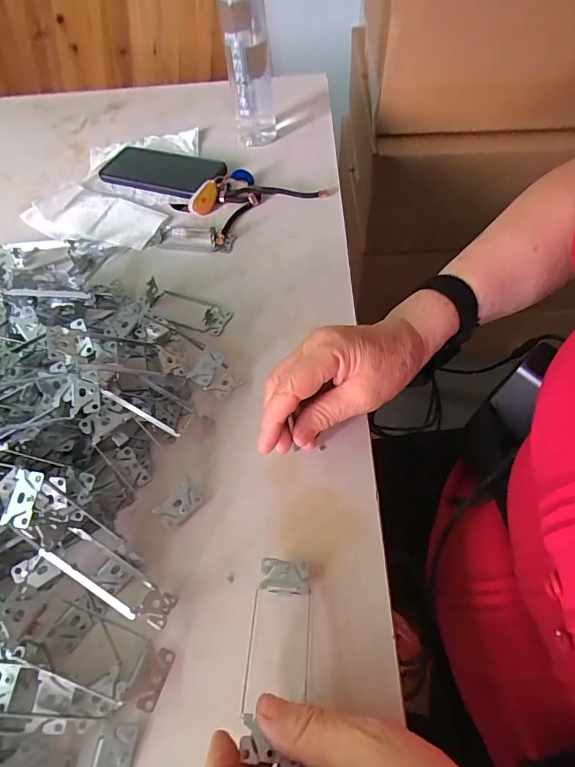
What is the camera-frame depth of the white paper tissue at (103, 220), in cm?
53.1
